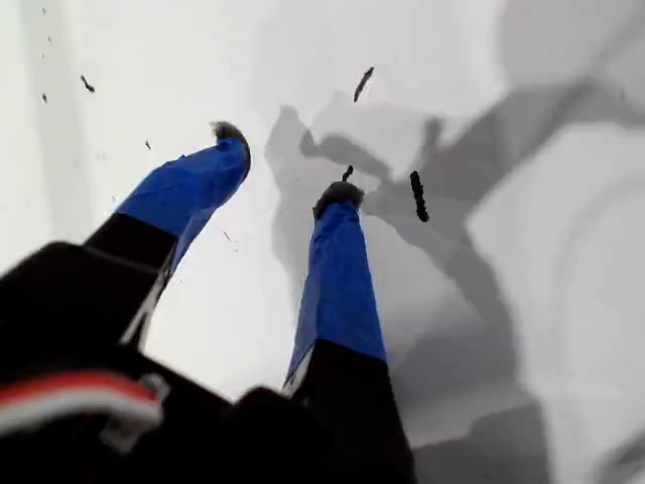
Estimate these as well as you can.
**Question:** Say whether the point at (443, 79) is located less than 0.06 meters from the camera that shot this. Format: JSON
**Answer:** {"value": false}

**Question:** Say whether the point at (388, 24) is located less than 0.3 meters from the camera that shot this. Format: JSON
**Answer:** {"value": true}

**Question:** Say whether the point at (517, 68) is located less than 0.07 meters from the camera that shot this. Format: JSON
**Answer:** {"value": false}

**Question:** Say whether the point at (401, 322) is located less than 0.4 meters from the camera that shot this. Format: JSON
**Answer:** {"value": true}

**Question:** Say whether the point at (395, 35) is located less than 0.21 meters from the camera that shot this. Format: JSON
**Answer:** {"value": true}

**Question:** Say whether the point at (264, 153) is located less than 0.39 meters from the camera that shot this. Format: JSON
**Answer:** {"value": true}

